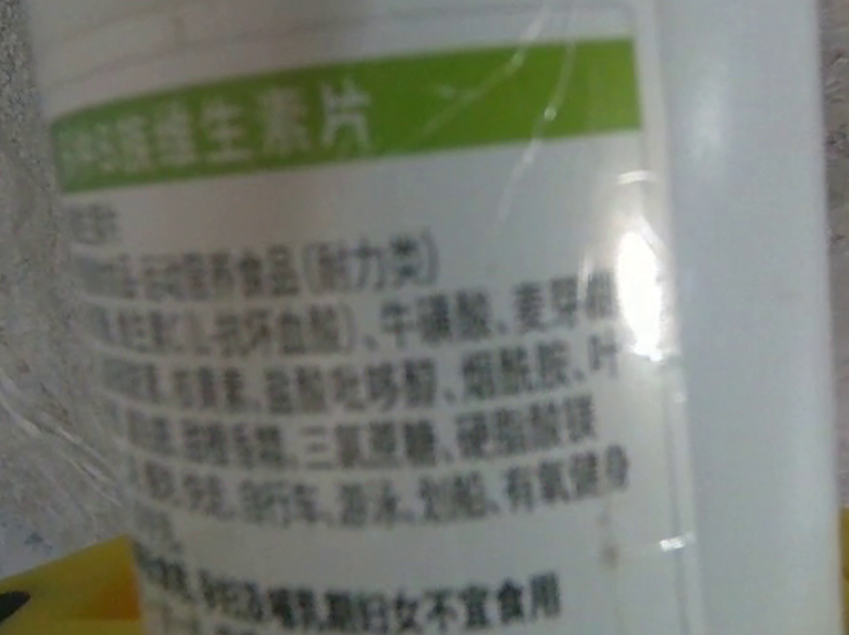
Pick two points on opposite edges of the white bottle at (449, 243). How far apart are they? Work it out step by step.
Actual size ≈ 5.3 cm
Edges: (77, 257), (823, 229)
Size in the image = √((823 − 77)² + (257 − 229)²) = 747 px
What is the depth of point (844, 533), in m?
0.074
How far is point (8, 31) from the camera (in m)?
0.172
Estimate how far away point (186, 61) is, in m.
0.045
